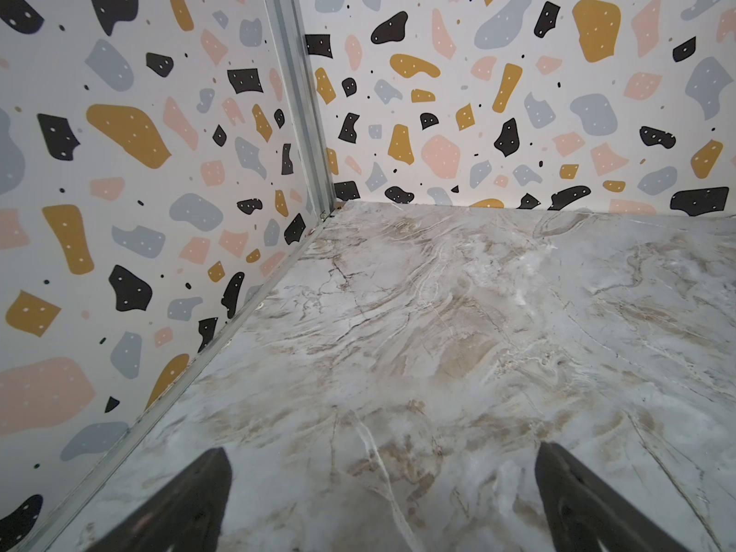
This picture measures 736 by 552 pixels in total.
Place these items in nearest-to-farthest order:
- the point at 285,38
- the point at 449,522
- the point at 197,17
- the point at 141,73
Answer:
the point at 449,522, the point at 141,73, the point at 197,17, the point at 285,38

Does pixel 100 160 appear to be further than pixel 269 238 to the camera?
No

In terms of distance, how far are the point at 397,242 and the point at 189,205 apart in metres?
0.235

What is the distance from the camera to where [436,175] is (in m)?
0.484

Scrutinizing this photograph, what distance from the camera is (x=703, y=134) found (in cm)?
35.0

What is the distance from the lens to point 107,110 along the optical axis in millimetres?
270

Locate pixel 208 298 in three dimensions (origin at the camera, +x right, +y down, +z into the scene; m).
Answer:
(-0.183, 0.026, 0.370)

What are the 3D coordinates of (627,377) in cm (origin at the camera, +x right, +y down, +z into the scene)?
(19.0, 7.0, 21.3)

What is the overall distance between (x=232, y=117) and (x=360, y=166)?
0.656 feet

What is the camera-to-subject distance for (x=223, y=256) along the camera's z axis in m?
0.385

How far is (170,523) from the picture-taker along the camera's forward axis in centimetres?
7.0

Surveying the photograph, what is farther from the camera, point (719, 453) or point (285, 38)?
point (285, 38)

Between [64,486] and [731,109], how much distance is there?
730mm

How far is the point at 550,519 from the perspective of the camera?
0.080 meters

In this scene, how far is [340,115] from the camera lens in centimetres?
48.4

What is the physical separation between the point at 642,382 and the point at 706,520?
8.1 cm

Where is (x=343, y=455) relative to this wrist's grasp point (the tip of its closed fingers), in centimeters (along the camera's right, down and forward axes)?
(-2.0, 5.6, 11.0)

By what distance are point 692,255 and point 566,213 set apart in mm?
134

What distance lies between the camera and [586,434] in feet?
0.613

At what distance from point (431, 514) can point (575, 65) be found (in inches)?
17.88

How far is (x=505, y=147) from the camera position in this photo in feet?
1.412

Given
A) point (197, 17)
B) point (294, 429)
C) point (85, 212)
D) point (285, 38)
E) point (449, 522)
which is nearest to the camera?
point (449, 522)

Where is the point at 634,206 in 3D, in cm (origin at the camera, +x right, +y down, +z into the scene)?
(36.7, -8.9, 41.1)

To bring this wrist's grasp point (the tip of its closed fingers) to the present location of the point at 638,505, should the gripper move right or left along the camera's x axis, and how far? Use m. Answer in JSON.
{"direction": "right", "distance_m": 0.143}

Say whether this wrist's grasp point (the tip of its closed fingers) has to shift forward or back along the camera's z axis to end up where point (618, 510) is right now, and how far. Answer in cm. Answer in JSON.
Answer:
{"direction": "back", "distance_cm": 3.0}

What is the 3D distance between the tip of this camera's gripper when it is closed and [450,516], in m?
0.111
